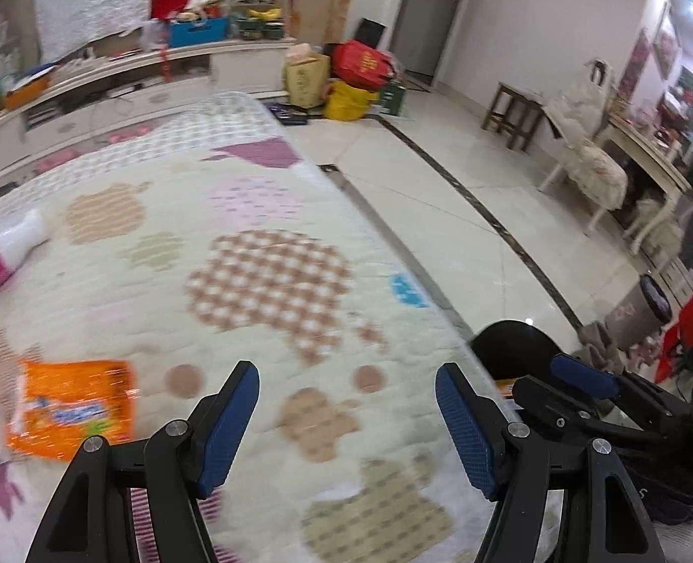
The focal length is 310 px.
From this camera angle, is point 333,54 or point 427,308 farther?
point 333,54

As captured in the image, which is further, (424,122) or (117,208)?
(424,122)

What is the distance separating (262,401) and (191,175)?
277 millimetres

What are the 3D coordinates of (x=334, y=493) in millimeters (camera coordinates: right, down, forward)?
(-7, 127, 155)

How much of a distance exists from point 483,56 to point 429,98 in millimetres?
761

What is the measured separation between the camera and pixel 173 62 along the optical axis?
1138mm

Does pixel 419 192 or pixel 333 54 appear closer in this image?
pixel 419 192

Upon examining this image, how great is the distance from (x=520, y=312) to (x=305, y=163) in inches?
38.72

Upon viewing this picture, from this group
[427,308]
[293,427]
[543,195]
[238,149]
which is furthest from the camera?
[543,195]

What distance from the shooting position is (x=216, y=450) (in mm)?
71

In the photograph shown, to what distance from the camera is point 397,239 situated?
111.2cm

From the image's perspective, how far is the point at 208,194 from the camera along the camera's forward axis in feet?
0.991

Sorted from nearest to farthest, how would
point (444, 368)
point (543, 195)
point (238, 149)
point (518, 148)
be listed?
point (444, 368)
point (238, 149)
point (543, 195)
point (518, 148)

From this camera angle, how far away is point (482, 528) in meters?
0.146

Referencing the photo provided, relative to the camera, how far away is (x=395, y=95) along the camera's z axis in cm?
184.5

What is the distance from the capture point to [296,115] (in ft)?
5.185

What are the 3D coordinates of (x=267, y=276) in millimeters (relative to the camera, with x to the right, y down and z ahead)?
(-65, -4, 248)

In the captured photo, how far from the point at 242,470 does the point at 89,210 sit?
320 millimetres

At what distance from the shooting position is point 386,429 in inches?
7.40

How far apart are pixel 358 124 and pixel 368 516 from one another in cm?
194.4

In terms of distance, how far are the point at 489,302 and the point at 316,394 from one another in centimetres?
97.4

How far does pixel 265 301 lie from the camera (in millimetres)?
234

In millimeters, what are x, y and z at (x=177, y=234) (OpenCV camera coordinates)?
(-159, -46, 260)
